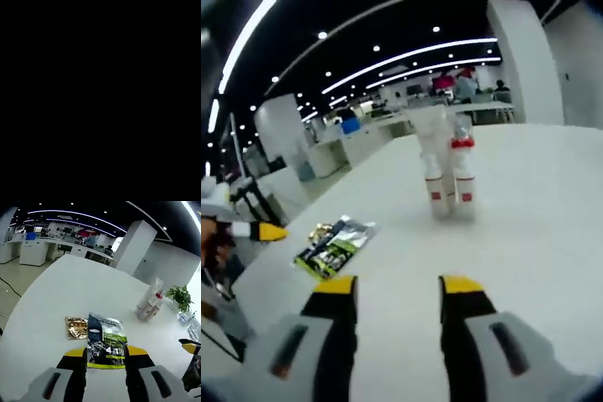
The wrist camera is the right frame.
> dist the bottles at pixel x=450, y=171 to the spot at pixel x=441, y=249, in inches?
They're about 4.8 inches apart.
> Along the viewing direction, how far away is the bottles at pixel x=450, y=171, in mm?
About 267 millimeters.
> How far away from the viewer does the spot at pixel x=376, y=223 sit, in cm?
Approximately 35.7 centimeters.
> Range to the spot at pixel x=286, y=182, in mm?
1711 millimeters or so.
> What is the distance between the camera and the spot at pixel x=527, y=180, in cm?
32.6 centimeters.
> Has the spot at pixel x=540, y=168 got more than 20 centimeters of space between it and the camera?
Yes.
